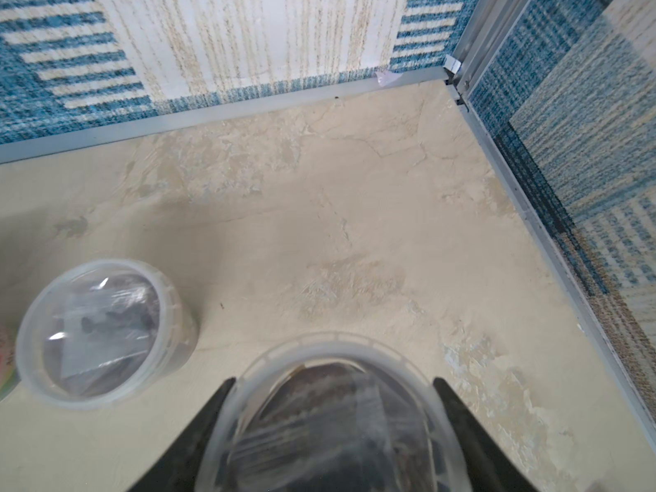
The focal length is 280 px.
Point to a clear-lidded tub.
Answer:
(335, 432)

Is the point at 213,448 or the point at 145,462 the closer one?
the point at 213,448

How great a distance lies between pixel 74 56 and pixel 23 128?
92 mm

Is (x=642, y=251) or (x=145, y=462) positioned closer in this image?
(x=145, y=462)

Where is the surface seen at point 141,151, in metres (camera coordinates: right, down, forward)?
(-0.164, -0.077, 0.247)

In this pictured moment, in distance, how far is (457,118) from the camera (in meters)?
0.296

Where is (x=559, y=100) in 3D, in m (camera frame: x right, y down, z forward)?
(0.225, -0.132, 0.265)

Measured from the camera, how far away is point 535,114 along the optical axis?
29.2 cm

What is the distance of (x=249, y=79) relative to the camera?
0.944 feet

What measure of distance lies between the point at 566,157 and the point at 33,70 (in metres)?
0.479

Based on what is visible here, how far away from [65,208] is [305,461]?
26.5cm

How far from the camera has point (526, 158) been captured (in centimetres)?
31.5

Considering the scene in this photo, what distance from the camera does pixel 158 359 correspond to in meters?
0.138

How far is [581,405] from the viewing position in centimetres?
21.2

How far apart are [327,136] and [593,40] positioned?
0.770ft

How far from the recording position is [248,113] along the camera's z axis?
292mm

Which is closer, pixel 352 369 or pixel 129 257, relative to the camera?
pixel 352 369

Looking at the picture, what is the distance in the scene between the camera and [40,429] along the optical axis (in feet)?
0.576
